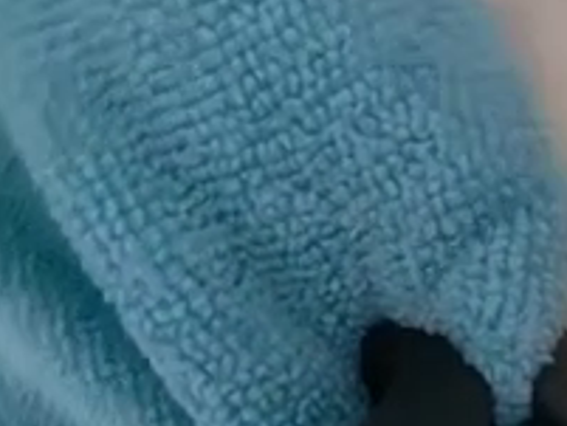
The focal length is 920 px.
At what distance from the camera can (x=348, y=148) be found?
0.362ft

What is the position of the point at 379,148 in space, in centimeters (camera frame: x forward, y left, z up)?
(10.9, -1.2, 0.8)

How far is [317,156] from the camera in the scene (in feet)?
0.37

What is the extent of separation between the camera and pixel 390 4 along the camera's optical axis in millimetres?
111

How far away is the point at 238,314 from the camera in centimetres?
11.2

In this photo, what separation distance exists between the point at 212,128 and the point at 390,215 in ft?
0.08

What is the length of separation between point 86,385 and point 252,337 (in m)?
0.03

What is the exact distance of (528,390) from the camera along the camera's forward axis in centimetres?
8.4

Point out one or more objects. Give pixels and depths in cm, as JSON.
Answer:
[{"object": "towel", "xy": [60, 128], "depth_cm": 12.2}]

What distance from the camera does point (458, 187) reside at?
107 mm

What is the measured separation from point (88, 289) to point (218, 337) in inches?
0.89

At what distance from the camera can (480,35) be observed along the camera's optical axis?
0.11 metres

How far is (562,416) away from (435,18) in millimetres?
54

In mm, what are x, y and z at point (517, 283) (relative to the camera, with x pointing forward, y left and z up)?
(103, -27, -8)

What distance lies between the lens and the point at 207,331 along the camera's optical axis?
4.40 inches
